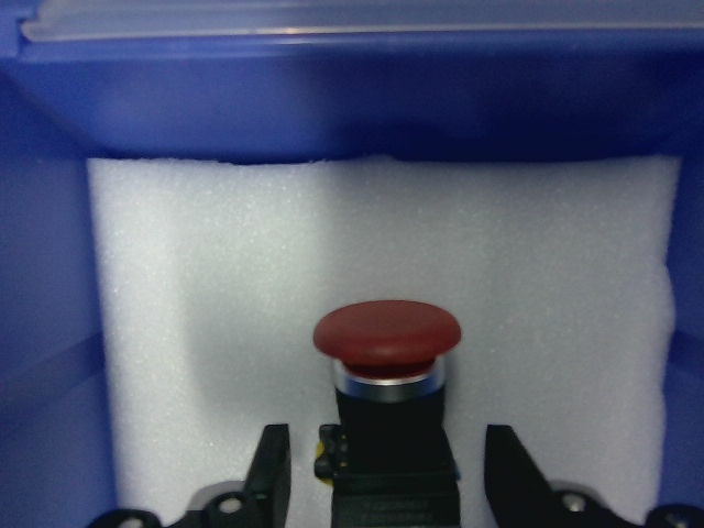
Input: Would the red button at (380, 338) go between two walls 8 centimetres apart? (Y/N)
Output: Y.
Input: Give me the depth of the red button at (380, 338).
Output: Depth: 12.1 centimetres.
